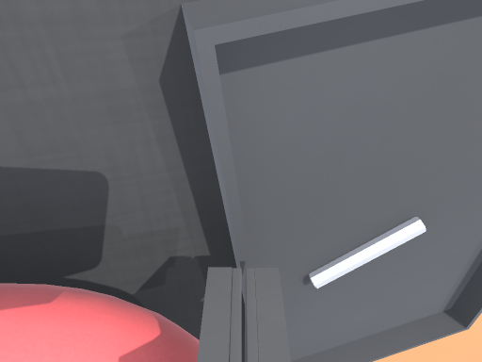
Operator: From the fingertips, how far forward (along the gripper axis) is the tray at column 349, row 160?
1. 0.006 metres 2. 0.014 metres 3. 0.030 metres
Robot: 3
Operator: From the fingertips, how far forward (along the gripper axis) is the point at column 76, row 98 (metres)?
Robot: 0.009 metres.
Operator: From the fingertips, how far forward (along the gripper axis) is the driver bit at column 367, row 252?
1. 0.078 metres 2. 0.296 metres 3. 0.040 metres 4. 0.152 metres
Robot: 3
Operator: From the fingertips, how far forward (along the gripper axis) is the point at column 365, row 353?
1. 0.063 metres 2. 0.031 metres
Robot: 1
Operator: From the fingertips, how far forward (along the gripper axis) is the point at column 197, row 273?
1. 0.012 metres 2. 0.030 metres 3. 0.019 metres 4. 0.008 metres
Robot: 2
